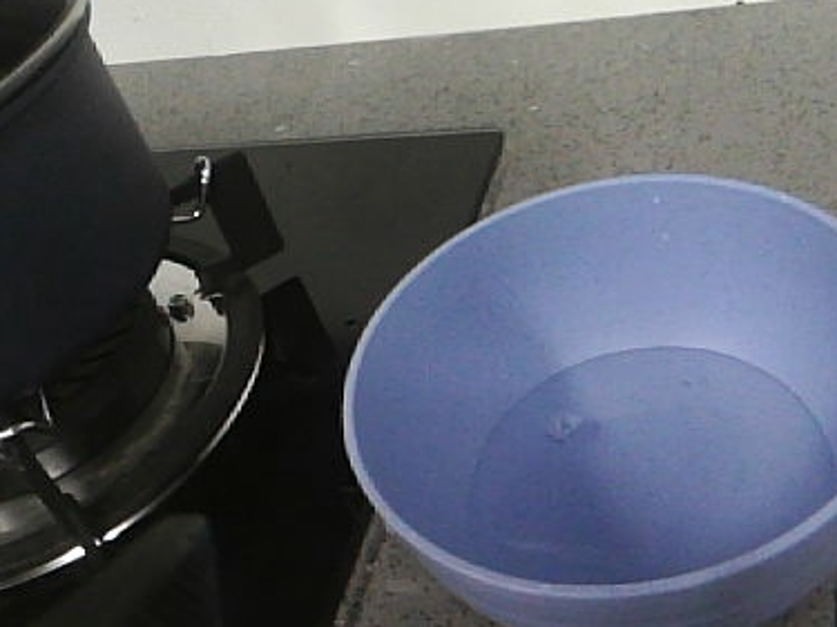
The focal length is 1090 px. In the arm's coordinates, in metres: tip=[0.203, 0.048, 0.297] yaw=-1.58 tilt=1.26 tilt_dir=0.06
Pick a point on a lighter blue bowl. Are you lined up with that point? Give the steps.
Lighter blue bowl: pixel (637, 400)
Where the gripper would land, going straight down: below the image
Offset right in the image ≈ 0.000 m
Offset up in the image ≈ 0.177 m
Image right, in the arm's axes = (cos(yaw), sin(yaw)) = (cos(-1.58), sin(-1.58)) = (-0.009, -1.000)
Image up, in the arm's axes = (-sin(yaw), cos(yaw)) = (1.000, -0.009)
Move = offset right * image right + offset up * image up = 0.000 * (-0.009, -1.000) + 0.177 * (1.000, -0.009) = (0.177, -0.002) m
Target = tip + move = (0.203, 0.048) + (0.177, -0.002) = (0.380, 0.046) m
Length of the move = sqrt(0.177^2 + (-0.002)^2) = 0.177 m
Lined up (within 0.02 m)? 0.177 >= 0.02, so no
